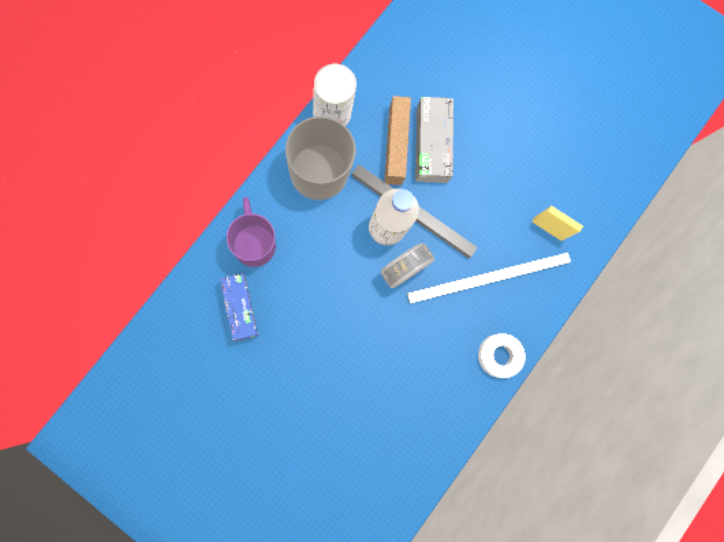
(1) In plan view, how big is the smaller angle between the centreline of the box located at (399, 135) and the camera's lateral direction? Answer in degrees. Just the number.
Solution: 86
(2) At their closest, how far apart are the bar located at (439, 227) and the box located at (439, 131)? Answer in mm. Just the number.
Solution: 37
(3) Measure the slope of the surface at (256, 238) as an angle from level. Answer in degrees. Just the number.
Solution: 0
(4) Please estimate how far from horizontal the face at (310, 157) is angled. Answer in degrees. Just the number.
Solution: 0
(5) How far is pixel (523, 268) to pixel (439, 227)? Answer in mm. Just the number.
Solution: 155
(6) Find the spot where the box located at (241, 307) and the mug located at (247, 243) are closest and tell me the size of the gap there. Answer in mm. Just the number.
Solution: 16
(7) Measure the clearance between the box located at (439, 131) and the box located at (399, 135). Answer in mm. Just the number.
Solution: 18
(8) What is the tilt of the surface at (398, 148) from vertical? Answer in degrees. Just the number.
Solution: 90
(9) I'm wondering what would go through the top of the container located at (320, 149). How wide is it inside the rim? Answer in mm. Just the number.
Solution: 102
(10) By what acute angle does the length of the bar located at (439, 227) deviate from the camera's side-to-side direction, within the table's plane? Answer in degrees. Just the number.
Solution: 36
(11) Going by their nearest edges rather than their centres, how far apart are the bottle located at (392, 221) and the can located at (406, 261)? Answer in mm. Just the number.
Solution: 26
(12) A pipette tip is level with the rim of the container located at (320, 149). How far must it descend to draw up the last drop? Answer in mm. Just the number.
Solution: 109
